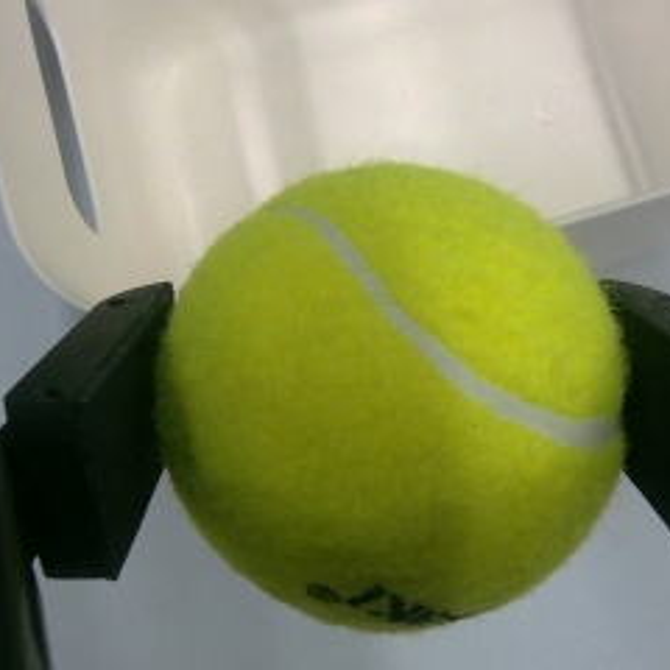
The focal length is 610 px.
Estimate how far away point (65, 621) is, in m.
0.266
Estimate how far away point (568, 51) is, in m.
0.299
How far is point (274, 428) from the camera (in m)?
0.074
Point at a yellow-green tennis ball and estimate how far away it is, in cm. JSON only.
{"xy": [392, 355], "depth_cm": 7.3}
